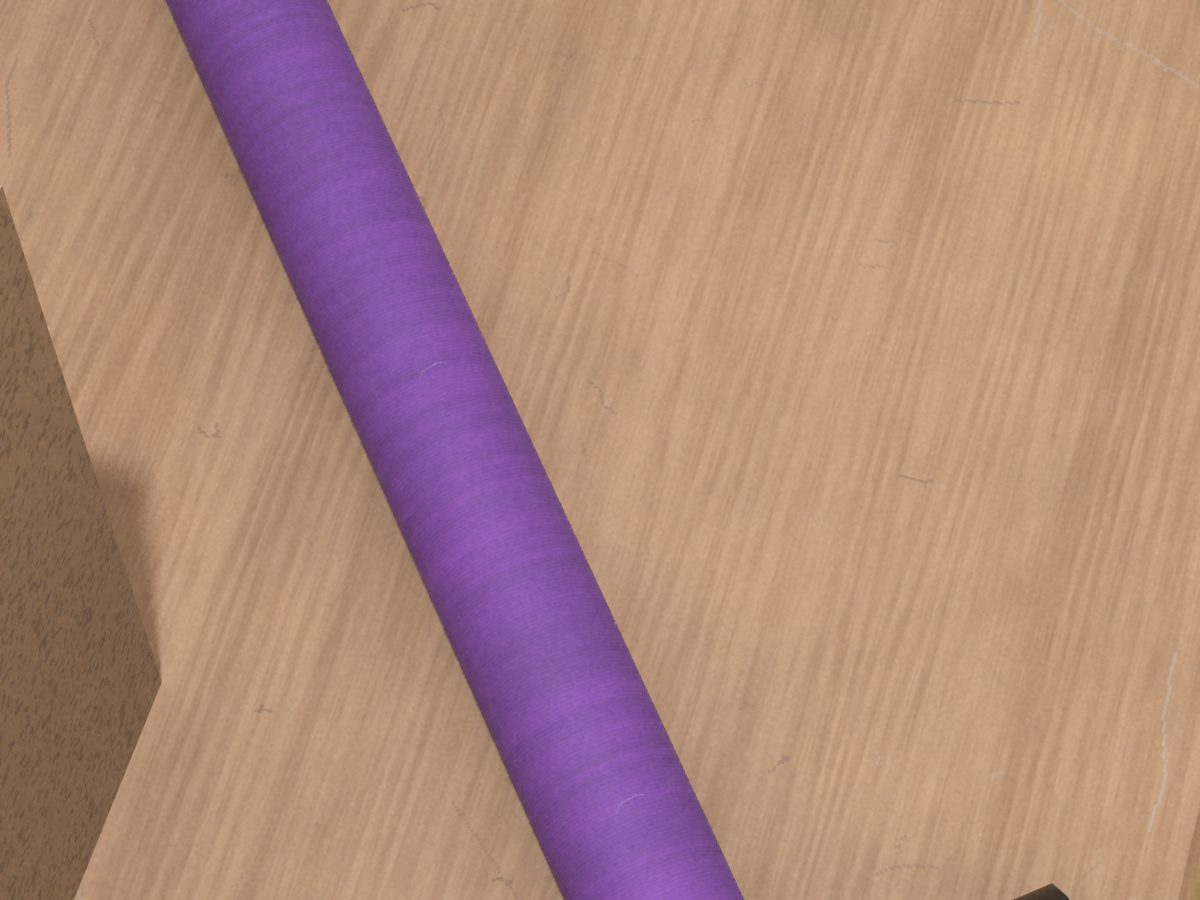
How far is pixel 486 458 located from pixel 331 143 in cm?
6.1

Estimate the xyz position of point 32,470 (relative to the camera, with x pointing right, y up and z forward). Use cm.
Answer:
(-7.2, -0.3, 44.8)

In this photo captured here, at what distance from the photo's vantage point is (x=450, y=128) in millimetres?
596

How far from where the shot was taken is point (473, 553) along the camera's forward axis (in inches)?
21.22

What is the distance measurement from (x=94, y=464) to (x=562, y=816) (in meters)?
0.104

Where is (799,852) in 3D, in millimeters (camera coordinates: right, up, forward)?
(31, -63, 546)

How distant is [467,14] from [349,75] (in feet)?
0.121

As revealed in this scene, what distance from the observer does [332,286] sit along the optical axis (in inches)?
21.99

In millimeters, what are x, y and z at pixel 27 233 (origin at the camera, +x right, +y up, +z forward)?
(-96, 36, 587)

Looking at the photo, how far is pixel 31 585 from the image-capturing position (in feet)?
1.521

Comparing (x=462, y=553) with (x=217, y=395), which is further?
(x=217, y=395)

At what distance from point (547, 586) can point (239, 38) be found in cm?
10.9

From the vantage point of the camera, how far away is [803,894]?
54.3 cm

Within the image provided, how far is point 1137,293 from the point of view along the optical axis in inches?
23.02

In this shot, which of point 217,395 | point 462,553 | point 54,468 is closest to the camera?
point 54,468

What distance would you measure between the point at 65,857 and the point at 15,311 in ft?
0.440

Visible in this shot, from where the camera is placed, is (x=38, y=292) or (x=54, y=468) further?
(x=38, y=292)

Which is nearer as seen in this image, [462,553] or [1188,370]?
[462,553]

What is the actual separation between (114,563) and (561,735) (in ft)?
0.240

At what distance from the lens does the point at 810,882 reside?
0.544 meters

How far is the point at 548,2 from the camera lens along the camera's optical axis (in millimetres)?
606

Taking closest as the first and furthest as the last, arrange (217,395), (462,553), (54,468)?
1. (54,468)
2. (462,553)
3. (217,395)

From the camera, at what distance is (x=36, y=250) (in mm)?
586
